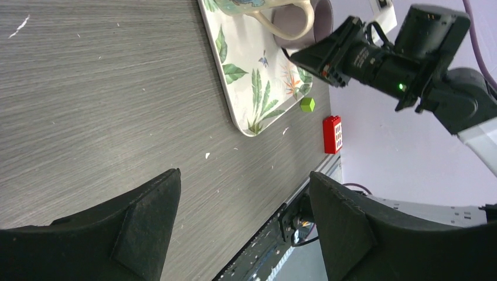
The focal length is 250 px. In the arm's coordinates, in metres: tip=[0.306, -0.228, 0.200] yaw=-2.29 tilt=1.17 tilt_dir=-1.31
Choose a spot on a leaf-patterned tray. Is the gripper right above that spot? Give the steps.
Leaf-patterned tray: pixel (266, 84)
Where the gripper would land: (106, 159)
Offset right in the picture: about 0.283 m
Offset up in the picture: about 0.126 m
Picture right, in the arm's axes = (cos(yaw), sin(yaw)) = (cos(-2.29), sin(-2.29)) = (-0.659, -0.752)
Picture up, in the arm's axes = (-sin(yaw), cos(yaw)) = (0.752, -0.659)
Move = offset right * picture right + offset up * picture up = 0.283 * (-0.659, -0.752) + 0.126 * (0.752, -0.659) = (-0.092, -0.296) m
Target = tip + move = (0.306, -0.228) + (-0.092, -0.296) = (0.214, -0.524) m
Length of the move = sqrt((-0.092)^2 + (-0.296)^2) = 0.310 m
Lined up (within 0.02 m)? 0.310 >= 0.02, so no
